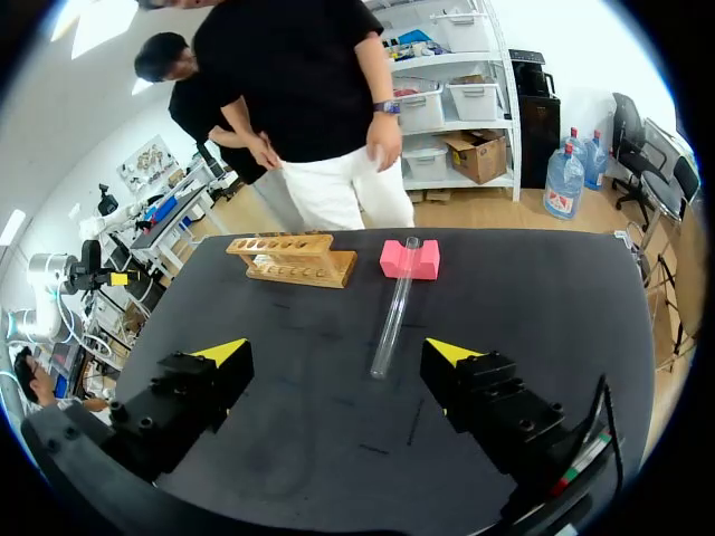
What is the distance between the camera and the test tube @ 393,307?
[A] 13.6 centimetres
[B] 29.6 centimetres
B
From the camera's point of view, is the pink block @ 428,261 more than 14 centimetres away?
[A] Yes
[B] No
A
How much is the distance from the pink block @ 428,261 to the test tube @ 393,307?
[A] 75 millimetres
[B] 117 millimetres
A
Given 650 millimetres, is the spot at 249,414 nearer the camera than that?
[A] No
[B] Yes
B
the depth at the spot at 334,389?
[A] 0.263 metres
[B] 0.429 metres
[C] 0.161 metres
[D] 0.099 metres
A
